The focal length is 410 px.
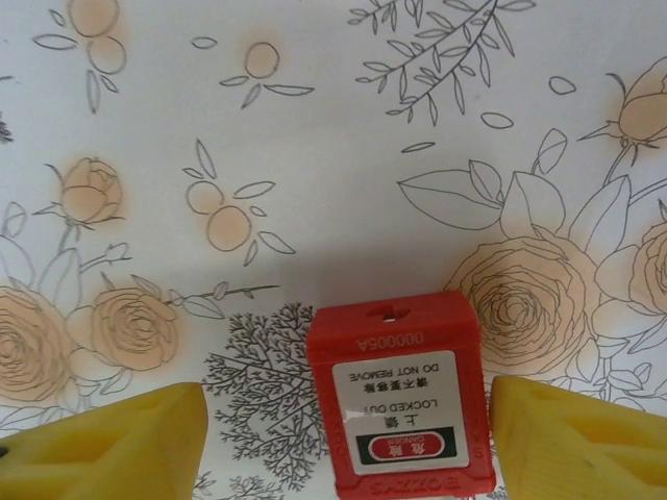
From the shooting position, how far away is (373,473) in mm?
97

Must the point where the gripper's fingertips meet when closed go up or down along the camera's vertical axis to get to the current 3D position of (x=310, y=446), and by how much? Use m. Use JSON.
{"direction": "down", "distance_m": 0.024}

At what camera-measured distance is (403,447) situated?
0.094 meters

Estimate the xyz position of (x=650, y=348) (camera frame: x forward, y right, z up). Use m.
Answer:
(0.103, 0.081, -0.025)

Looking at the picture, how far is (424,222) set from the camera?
102 mm

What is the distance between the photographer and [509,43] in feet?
0.296

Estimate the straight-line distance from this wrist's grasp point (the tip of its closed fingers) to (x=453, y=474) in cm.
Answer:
3.1

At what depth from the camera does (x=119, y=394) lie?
0.123m

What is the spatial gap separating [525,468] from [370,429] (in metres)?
0.033

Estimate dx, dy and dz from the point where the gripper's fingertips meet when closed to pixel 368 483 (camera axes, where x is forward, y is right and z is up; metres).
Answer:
(0.004, 0.006, -0.022)

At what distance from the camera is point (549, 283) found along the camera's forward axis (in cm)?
10.2

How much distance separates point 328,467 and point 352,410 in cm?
4.0

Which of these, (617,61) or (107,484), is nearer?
(107,484)

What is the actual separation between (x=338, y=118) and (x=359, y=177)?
0.049ft

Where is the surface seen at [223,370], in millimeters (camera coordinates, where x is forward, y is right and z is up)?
(117, -33, -35)

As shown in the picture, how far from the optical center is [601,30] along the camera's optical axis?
88 millimetres

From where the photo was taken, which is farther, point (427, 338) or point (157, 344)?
point (157, 344)

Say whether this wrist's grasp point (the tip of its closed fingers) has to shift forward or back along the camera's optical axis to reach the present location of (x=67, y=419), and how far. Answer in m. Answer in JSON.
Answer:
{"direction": "back", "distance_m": 0.019}

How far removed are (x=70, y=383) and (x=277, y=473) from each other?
0.070m

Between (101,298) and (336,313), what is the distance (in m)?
0.069

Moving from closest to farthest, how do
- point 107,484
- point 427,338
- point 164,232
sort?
point 107,484
point 427,338
point 164,232

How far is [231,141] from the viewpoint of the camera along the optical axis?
0.333 ft

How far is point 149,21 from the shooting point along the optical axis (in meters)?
0.097

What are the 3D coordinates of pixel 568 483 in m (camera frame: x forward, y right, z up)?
(0.063, 0.036, -0.036)

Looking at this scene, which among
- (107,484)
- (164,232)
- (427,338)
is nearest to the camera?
(107,484)
